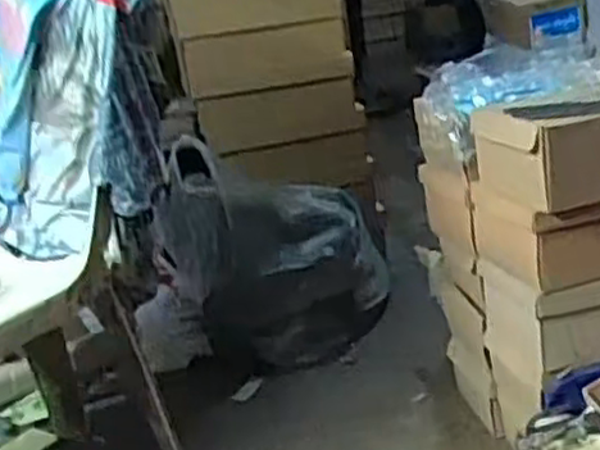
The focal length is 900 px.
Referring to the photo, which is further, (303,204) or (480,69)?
(303,204)

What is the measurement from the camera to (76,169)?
1186 millimetres

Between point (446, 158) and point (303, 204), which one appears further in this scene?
point (303, 204)

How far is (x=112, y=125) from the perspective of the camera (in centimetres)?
108.8

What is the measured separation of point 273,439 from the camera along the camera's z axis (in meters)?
1.39

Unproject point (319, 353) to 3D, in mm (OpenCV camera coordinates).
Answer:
(36, 230, 1615)

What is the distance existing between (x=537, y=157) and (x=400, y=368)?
0.67 meters

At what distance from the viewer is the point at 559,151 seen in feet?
3.23

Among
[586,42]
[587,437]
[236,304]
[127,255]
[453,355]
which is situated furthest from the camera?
[586,42]

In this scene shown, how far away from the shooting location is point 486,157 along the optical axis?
3.508 feet

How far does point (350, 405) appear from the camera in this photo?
1.50 meters

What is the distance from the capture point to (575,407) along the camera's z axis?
3.576 feet

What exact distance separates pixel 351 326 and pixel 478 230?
1.718 feet

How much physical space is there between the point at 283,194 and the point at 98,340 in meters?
0.42

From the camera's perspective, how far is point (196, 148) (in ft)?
5.62

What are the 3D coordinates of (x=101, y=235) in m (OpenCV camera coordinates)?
(-0.247, 0.013, 1.149)

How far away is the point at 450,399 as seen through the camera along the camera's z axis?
141.9 cm

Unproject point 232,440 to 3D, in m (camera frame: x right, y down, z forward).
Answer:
(-0.103, 0.332, 1.399)

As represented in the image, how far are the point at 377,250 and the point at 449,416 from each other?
0.46 metres

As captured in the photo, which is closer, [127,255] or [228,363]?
[127,255]

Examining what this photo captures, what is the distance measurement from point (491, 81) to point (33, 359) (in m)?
0.84

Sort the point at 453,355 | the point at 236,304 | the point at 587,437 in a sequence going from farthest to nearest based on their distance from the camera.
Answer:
1. the point at 236,304
2. the point at 453,355
3. the point at 587,437

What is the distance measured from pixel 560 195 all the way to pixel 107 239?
1.833 ft
